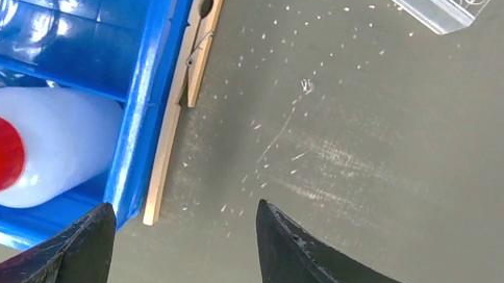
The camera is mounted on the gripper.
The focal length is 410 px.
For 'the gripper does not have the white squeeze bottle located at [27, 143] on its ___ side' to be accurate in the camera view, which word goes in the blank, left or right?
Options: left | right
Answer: right
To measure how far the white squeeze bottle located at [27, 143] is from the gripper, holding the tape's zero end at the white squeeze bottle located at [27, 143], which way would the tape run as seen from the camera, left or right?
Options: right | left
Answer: right
